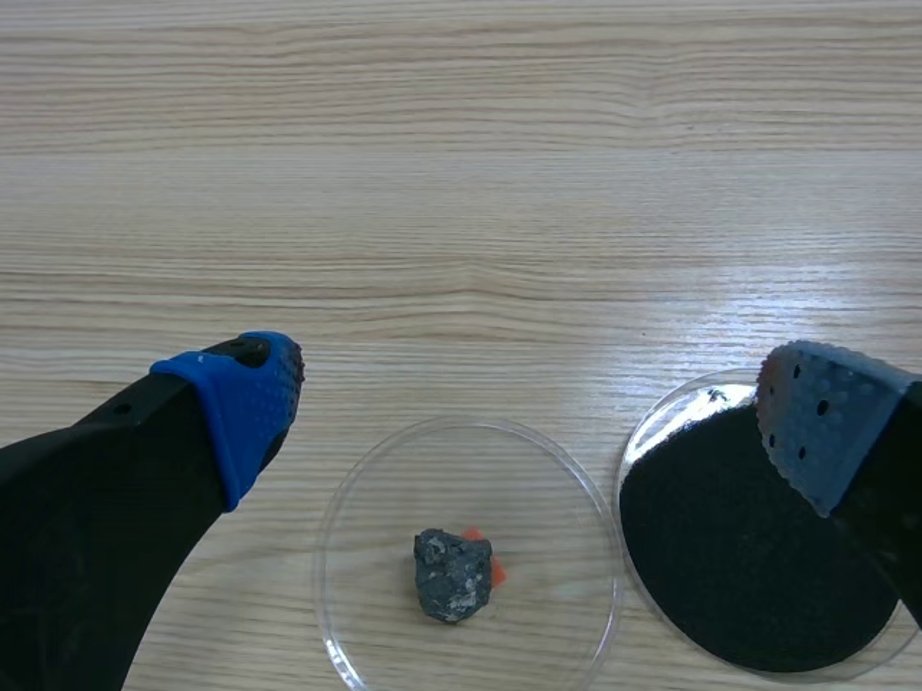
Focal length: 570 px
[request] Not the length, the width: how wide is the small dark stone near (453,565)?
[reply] 2.2 cm
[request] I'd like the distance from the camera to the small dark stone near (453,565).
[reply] 15.9 cm
